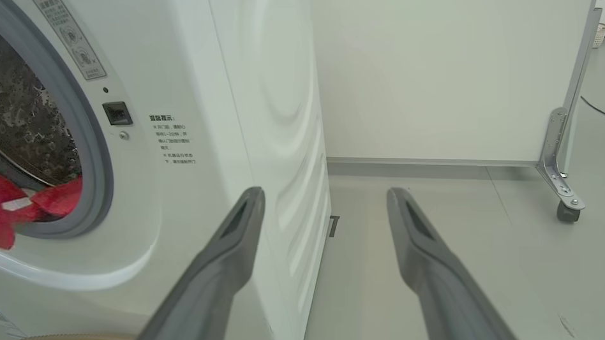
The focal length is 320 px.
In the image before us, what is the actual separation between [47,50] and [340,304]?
599mm

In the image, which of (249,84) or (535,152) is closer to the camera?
(249,84)

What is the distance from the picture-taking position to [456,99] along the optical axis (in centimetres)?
82.6

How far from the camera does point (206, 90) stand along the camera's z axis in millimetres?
259

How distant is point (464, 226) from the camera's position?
78.0cm

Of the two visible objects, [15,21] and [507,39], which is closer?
[15,21]

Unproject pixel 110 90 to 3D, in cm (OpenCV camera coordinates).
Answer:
(-17.0, -7.0, 28.4)

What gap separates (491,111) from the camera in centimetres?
81.9

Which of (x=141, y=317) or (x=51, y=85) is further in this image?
(x=141, y=317)

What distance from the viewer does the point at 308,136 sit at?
2.054 ft

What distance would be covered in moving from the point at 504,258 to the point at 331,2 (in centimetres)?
72.5

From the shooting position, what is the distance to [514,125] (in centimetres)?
82.3

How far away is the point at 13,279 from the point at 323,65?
0.779 metres

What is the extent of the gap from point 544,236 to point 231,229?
87.5 centimetres

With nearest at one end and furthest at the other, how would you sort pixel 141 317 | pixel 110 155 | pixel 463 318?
pixel 463 318
pixel 110 155
pixel 141 317

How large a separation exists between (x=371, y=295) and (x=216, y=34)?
568 millimetres

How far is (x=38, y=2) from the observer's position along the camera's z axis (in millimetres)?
257

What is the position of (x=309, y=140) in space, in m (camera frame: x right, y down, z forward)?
(0.013, -0.061, 0.638)

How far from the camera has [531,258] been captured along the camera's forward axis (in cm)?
66.2

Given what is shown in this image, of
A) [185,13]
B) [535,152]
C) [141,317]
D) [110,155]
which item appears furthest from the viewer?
[535,152]

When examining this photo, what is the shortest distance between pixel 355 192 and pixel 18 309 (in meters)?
0.815

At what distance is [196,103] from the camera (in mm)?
254

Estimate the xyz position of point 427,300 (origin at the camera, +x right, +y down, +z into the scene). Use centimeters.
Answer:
(3.1, 3.2, 7.4)
